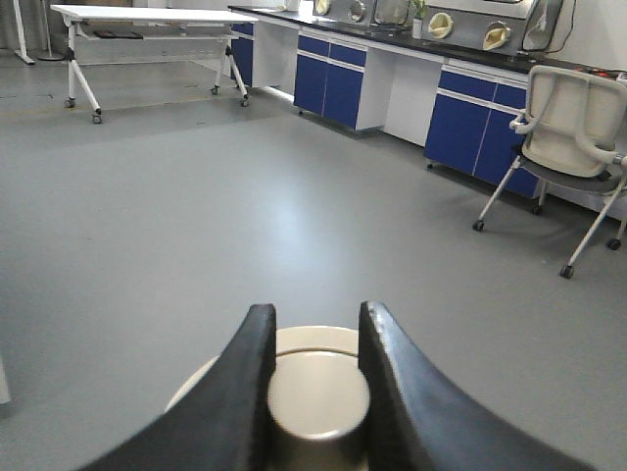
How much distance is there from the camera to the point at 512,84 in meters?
2.730

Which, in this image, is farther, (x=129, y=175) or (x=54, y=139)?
(x=54, y=139)

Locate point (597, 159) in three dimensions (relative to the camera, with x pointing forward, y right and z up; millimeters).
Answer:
(2046, 1198, 253)

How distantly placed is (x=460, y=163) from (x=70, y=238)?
7.493 feet

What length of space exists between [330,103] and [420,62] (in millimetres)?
778

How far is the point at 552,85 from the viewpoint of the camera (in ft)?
6.880

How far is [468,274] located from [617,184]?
0.774 m

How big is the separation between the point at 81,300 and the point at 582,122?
210.1cm

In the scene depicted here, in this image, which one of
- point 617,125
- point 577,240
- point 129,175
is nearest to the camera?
point 617,125

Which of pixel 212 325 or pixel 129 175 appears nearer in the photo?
pixel 212 325

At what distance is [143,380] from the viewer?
1443mm

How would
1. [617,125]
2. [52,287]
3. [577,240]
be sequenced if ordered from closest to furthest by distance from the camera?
[52,287], [617,125], [577,240]

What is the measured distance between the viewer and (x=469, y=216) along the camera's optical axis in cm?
272.2

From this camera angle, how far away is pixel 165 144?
3304 mm

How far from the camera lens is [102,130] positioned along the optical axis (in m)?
3.461

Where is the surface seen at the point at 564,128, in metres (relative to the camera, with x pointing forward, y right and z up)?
(2.118, 1.100, 0.399)

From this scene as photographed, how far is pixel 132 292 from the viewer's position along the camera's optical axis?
71.47 inches

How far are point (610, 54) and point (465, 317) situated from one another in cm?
216.5

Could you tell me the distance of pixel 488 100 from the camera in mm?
2864

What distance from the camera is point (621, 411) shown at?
1.510 m

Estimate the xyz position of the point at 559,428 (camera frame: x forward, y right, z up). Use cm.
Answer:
(142.8, 72.7, -61.2)

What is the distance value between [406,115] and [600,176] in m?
1.814

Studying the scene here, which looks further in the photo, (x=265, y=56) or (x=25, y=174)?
(x=265, y=56)
